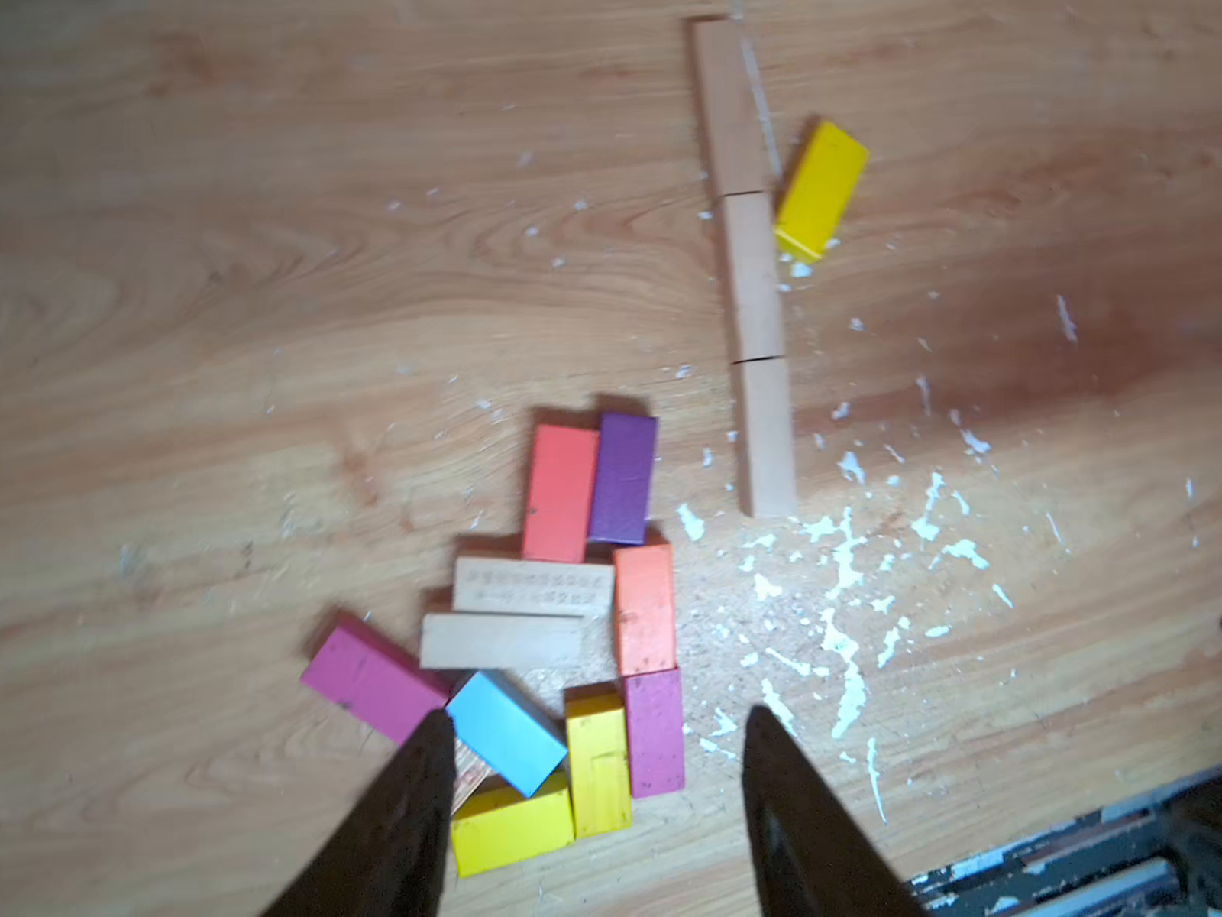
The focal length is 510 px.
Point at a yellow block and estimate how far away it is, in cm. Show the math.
Pixel: (820, 192)
Opposite edges: (791, 181), (845, 205)
Size in the image = sqrt((845 - 791)**2 + (205 - 181)**2) = 59 px
True size ~ 3.0 cm
Distance from the camera = focal length * true size / size in the image = 510 * 3.0 / 59 = 25.9 cm
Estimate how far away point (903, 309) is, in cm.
28.6
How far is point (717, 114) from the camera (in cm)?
25.0
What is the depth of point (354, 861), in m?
0.06
